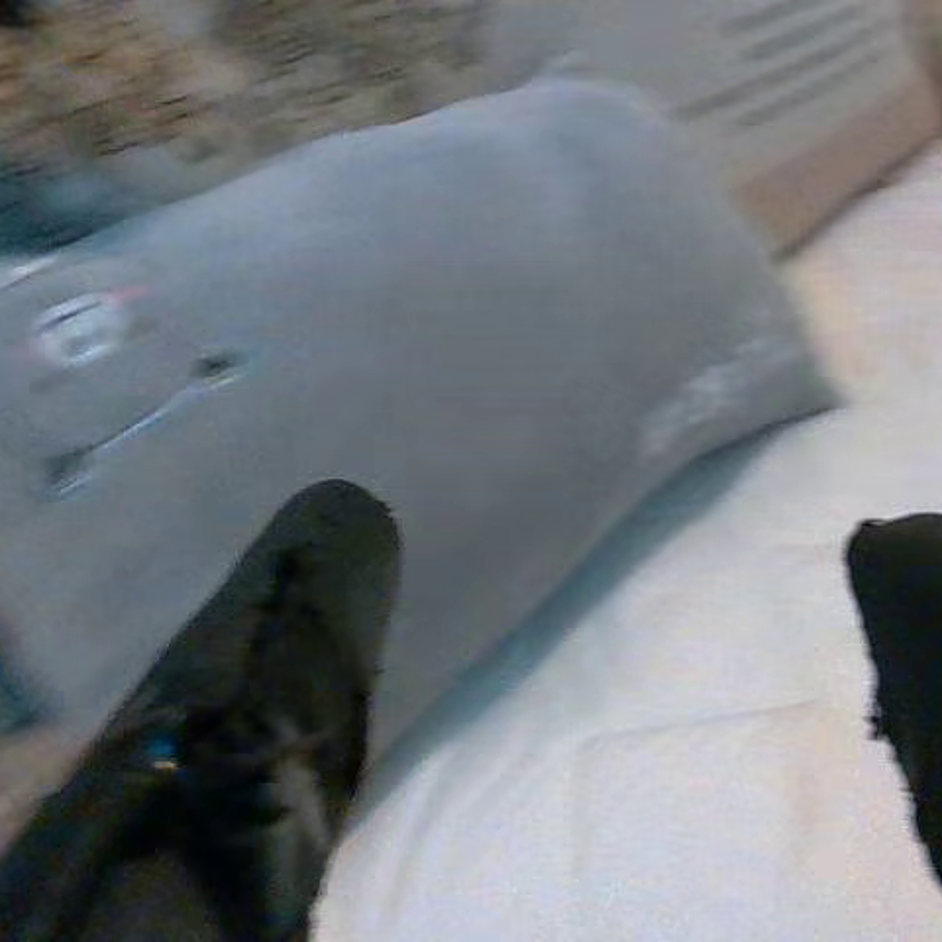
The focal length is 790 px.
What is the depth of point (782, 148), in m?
0.575
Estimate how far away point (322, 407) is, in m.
0.260
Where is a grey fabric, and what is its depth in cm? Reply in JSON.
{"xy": [491, 313], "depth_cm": 29.7}
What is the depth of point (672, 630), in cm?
32.3
